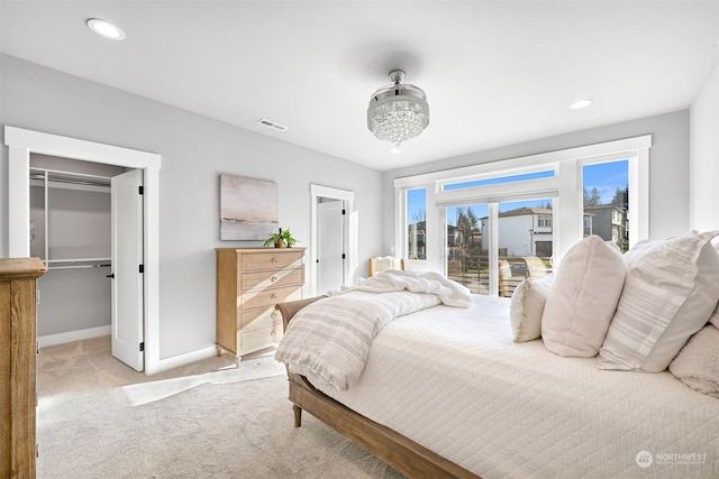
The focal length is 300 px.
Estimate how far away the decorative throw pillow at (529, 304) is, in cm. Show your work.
Edge pixels: (534, 278), (520, 342)
True size ≈ 31.8 cm
Apparent size = √((534 - 520)² + (342 - 278)²) = 66 px
Depth = focal length × true size / apparent size = 300 × 31.8 / 66 = 144.5 cm
